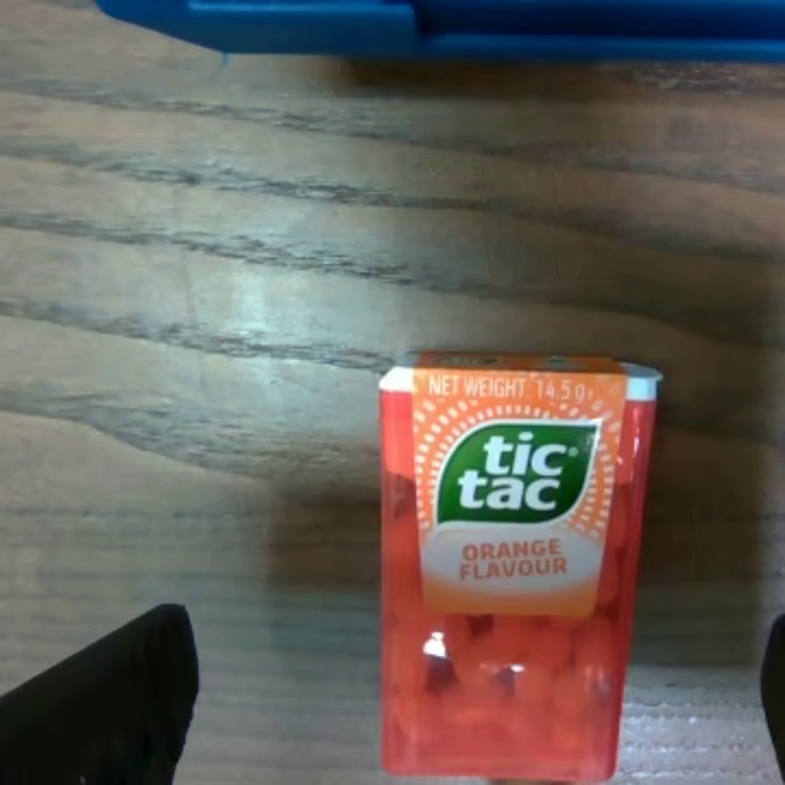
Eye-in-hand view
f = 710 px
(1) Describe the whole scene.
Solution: A see-through pack of orange Tic Tacs with a white top edge and an orange label lies on a brownish-grey wood-grain surface. Part of a blue object shows along the top edge of the photo. Dark gripper fingers reach in at the lower left and right edges.
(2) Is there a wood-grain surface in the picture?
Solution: Yes, there is a surface with a visible wood grain.
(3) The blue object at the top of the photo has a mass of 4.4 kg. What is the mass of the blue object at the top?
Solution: The blue object has a mass of 4.4 kg.
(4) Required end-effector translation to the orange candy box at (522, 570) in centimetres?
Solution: 0.7 centimeters to the right, 0.8 centimeters up, 0.9 centimeters forward
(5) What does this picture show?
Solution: A small pack of orange-flavoured Tic Tacs lies on a wood-grain surface between two dark gripper fingers.
